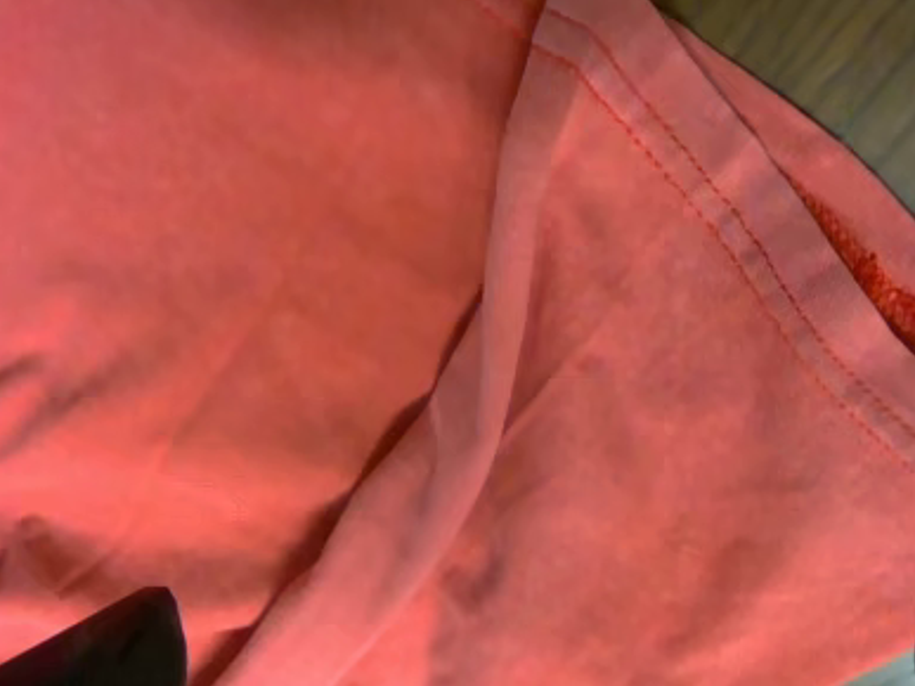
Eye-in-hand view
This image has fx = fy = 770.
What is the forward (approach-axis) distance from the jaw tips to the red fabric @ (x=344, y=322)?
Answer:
Approximately 0.109 m.
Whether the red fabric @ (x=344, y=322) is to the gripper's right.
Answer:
No.
